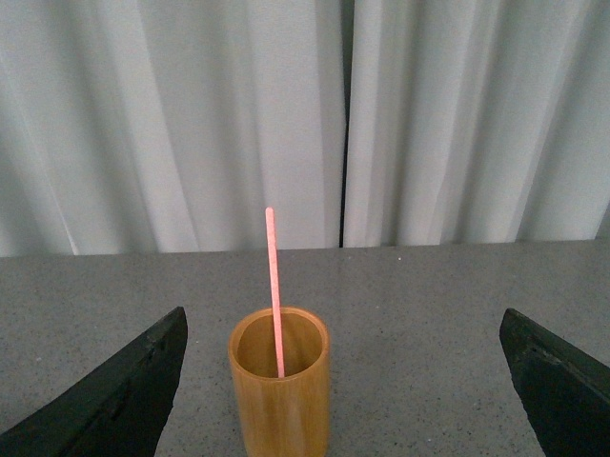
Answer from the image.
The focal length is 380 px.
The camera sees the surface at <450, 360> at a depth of 0.442 m.
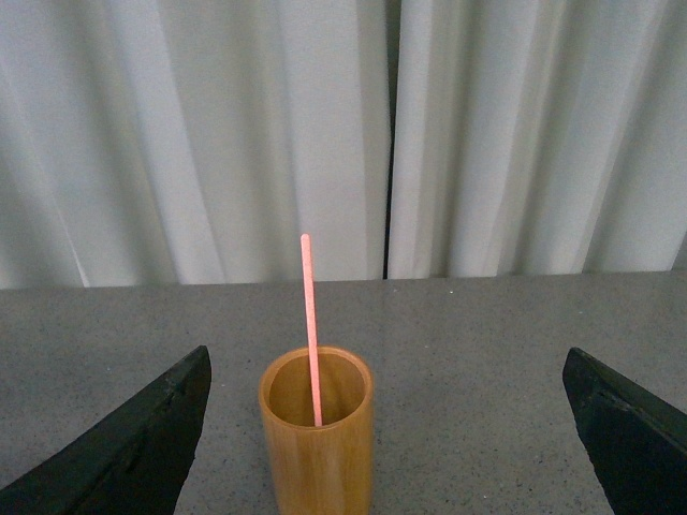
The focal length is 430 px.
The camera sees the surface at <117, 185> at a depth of 0.602 m.
